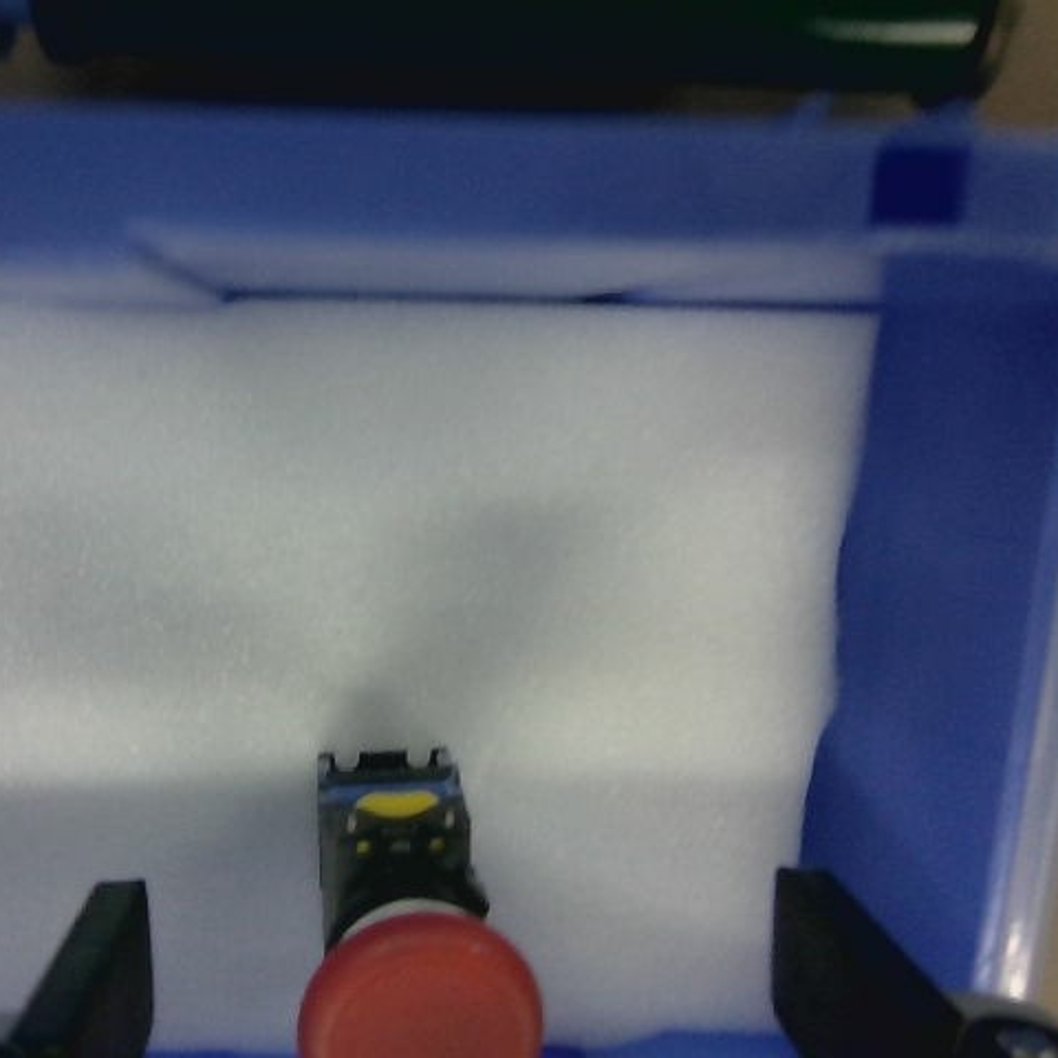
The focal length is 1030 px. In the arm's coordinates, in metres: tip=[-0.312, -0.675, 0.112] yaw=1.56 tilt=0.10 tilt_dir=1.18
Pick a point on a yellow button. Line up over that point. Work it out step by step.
Yellow button: at (411, 803)
Where the gripper would land: (422, 800)
Gap right in the image ~ -0.002 m
Gap up in the image ~ 0.000 m
Image right, in the arm's axes = (cos(yaw), sin(yaw)) = (cos(1.56), sin(1.56)) = (0.011, 1.000)
Image up, in the arm's axes = (-sin(yaw), cos(yaw)) = (-1.000, 0.011)
Move = gap right * image right + gap up * image up = -0.002 * (0.011, 1.000) + 0.000 * (-1.000, 0.011) = (0.000, -0.002) m
Target = tip + move = (-0.312, -0.675) + (0.000, -0.002) = (-0.312, -0.677) m
Distance to move = sqrt(0.000**2 + (-0.002)**2) = 0.002 m
Lined up to begin with (within 0.02 m)? 0.002 < 0.02, so yes
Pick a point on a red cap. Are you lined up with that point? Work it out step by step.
Red cap: at (422, 986)
Where the gripper would land: (422, 800)
Gap right in the image ~ -0.005 m
Gap up in the image ~ -0.014 m
Image right, in the arm's axes = (cos(yaw), sin(yaw)) = (cos(1.56), sin(1.56)) = (0.011, 1.000)
Image up, in the arm's axes = (-sin(yaw), cos(yaw)) = (-1.000, 0.011)
Move = gap right * image right + gap up * image up = -0.005 * (0.011, 1.000) + (-0.014) * (-1.000, 0.011) = (0.014, -0.005) m
Target = tip + move = (-0.312, -0.675) + (0.014, -0.005) = (-0.298, -0.680) m
Distance to move = sqrt(0.014**2 + (-0.005)**2) = 0.015 m
Lined up (within 0.02 m)? 0.015 < 0.02, so yes
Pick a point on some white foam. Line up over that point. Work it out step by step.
White foam: at (45, 585)
Where the gripper would land: (422, 800)
Gap right in the image ~ -0.075 m
Gap up in the image ~ 0.039 m
Image right, in the arm's axes = (cos(yaw), sin(yaw)) = (cos(1.56), sin(1.56)) = (0.011, 1.000)
Image up, in the arm's axes = (-sin(yaw), cos(yaw)) = (-1.000, 0.011)
Move = gap right * image right + gap up * image up = -0.075 * (0.011, 1.000) + 0.039 * (-1.000, 0.011) = (-0.040, -0.075) m
Target = tip + move = (-0.312, -0.675) + (-0.040, -0.075) = (-0.352, -0.750) m
Distance to move = sqrt((-0.040)**2 + (-0.075)**2) = 0.085 m
Lined up to begin with (within 0.02 m)? 0.085 >= 0.02, so no
